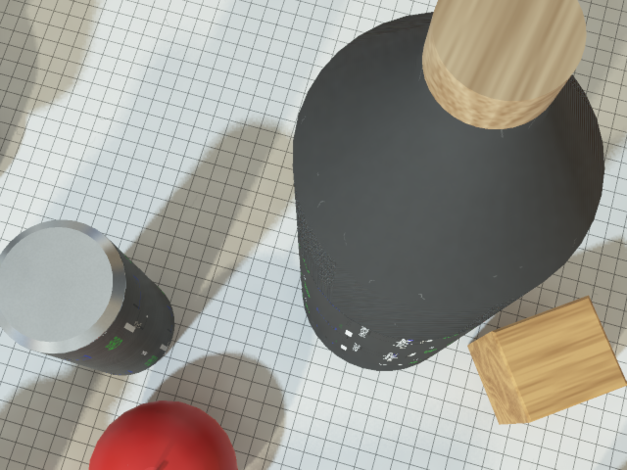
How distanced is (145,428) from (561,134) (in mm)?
262

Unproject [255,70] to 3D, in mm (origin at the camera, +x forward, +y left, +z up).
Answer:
(502, 33, 94)

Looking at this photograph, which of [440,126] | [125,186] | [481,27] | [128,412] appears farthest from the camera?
[125,186]

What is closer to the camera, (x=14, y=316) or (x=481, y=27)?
(x=481, y=27)

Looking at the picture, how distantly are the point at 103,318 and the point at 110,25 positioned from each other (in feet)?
0.764

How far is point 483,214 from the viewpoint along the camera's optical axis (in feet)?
0.685

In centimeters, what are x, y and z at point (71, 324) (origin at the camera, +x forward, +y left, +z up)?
(33.5, 9.3, -3.4)

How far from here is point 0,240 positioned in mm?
480

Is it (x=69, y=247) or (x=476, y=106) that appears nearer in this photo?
(x=476, y=106)

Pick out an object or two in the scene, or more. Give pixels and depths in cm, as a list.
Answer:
- can (82, 300): 33.7 cm

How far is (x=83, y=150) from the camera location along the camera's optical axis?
491mm

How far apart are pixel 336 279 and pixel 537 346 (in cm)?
16.9

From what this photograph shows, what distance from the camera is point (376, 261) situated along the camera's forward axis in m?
0.231

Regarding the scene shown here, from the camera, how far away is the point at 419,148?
199 mm

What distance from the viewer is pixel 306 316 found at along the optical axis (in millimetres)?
471

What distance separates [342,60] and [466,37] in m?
0.076

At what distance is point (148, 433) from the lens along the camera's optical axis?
398 mm

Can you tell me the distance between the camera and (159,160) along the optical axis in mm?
490
